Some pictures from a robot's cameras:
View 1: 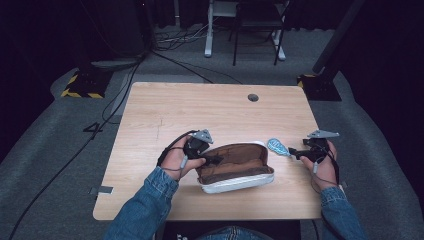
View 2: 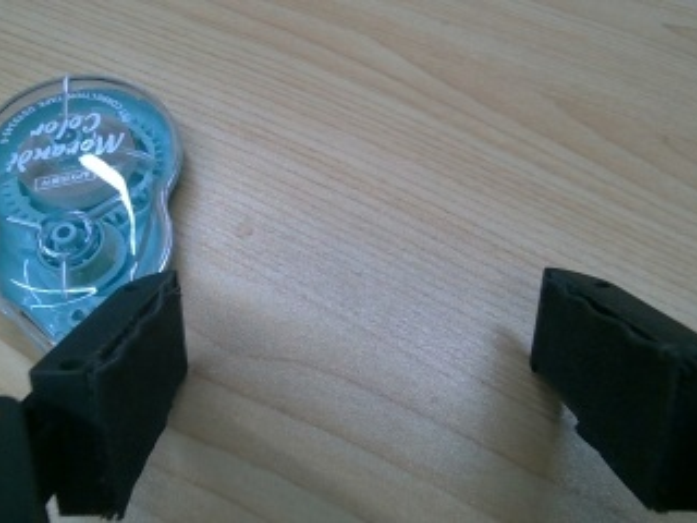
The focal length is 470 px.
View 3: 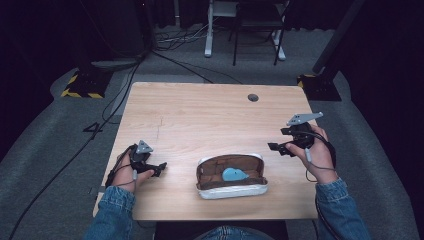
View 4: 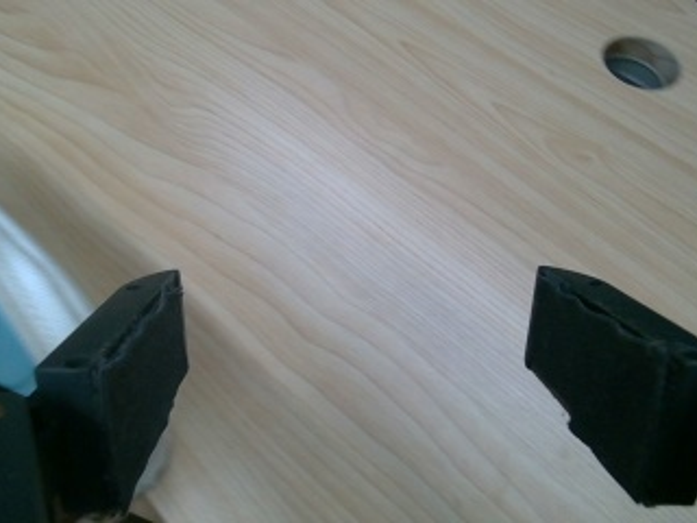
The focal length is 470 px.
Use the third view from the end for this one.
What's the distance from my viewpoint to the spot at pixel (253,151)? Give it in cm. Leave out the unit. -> 13.2
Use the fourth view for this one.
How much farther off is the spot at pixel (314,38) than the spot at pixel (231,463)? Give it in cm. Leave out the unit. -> 11.7
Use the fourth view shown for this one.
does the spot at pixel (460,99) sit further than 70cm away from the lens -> nope
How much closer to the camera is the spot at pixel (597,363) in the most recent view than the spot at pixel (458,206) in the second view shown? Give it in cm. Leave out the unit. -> 4.7
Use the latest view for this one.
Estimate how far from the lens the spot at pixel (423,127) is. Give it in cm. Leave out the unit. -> 28.3
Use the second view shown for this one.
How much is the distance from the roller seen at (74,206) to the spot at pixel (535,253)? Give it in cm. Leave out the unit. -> 11.1
